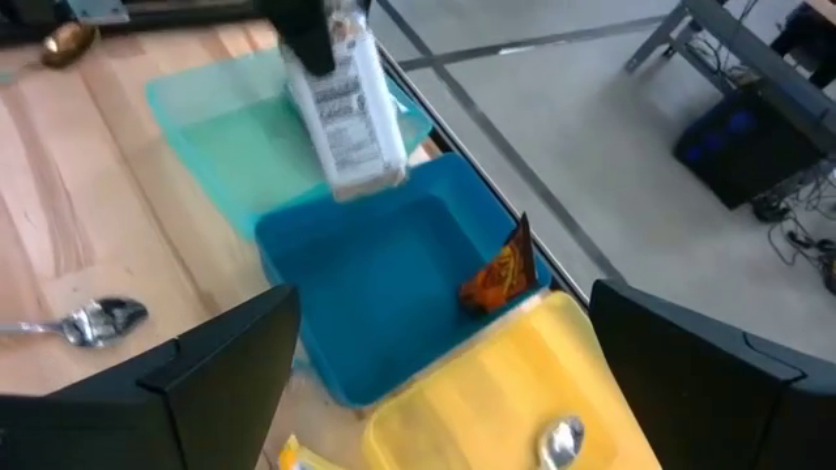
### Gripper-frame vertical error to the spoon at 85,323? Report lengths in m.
down by 0.127 metres

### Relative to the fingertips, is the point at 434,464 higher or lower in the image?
lower

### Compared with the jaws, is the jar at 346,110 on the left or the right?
left

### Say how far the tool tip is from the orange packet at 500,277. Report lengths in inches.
about 12.5 inches

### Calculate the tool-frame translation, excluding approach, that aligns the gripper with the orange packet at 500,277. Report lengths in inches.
right by 2.8 inches and down by 5.2 inches

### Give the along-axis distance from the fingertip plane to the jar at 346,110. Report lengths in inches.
about 4.4 inches

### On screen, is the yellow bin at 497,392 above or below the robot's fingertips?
below

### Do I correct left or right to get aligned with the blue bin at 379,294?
left

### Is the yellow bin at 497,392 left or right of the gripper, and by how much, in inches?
right by 2.9 inches

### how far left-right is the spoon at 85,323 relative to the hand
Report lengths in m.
left by 0.272 metres

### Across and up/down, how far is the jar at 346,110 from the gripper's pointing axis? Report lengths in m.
left by 0.043 metres and up by 0.039 metres

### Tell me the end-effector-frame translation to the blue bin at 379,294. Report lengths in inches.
left by 2.0 inches, down by 6.4 inches and forward by 11.9 inches

